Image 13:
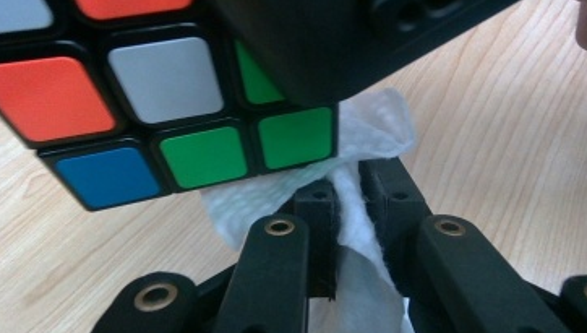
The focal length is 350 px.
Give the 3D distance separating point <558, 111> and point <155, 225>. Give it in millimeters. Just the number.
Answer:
238
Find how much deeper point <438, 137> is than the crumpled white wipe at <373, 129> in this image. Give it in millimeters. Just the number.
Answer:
84
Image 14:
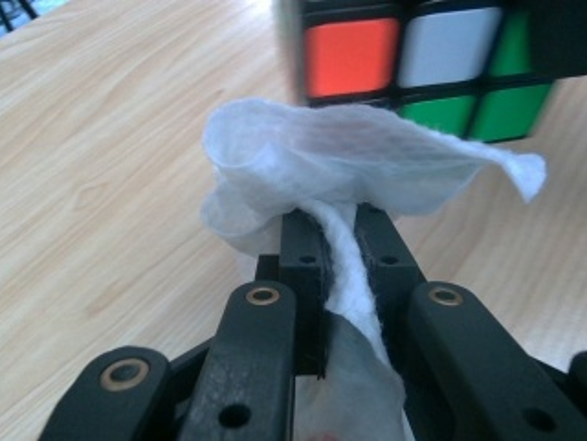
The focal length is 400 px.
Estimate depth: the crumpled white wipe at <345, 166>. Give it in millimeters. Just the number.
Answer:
94
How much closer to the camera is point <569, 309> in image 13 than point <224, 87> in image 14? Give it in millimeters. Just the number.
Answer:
192
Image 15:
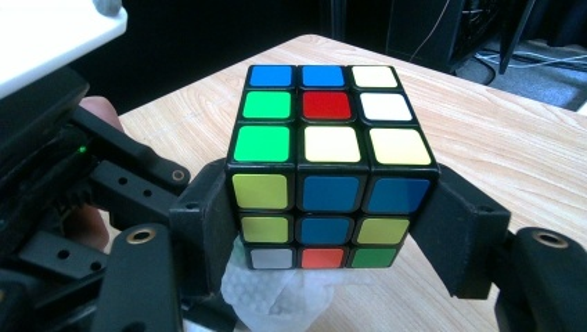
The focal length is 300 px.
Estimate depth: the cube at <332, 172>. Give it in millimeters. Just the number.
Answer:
71
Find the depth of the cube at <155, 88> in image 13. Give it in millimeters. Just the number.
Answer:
49
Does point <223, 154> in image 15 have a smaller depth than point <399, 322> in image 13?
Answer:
no
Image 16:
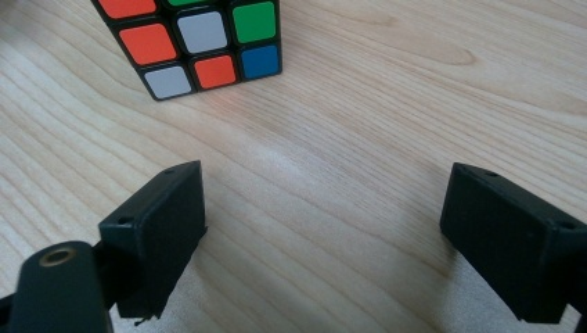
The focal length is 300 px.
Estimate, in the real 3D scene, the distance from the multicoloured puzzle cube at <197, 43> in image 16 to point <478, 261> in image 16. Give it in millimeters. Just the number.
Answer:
109
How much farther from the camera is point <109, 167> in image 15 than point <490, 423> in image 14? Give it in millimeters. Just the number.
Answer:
68
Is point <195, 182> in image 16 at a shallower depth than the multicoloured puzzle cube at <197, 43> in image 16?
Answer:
yes
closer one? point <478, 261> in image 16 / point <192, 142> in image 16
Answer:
point <478, 261> in image 16
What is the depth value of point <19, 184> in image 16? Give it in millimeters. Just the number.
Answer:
108
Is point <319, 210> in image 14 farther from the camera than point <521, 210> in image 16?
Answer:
yes
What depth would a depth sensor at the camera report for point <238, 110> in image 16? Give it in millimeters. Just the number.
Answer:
123
